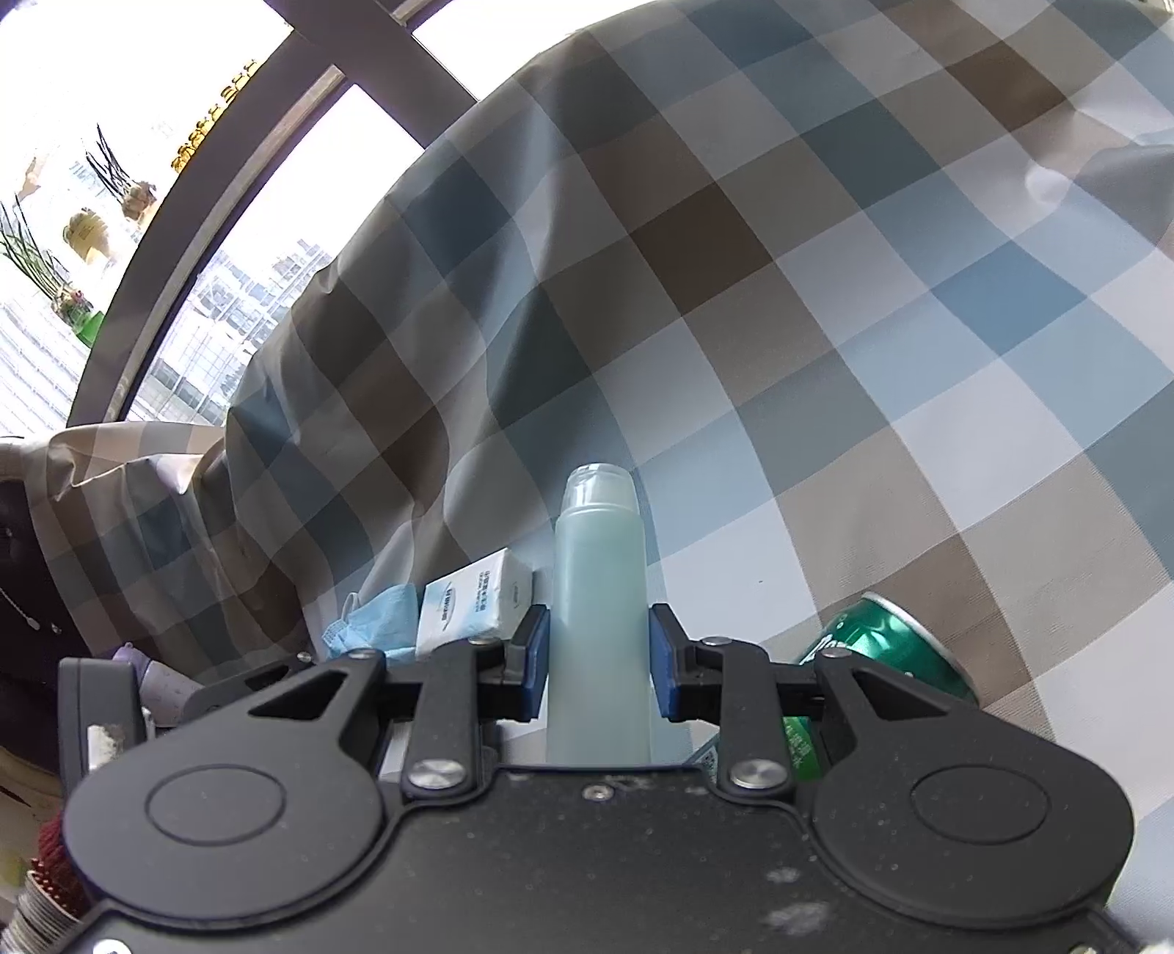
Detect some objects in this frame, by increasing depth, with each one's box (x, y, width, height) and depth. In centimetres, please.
- green soda can: [688, 592, 289, 188], 12.8 cm
- white tissue pack: [416, 549, 117, 109], 28.1 cm
- blue face mask: [322, 584, 96, 79], 30.6 cm

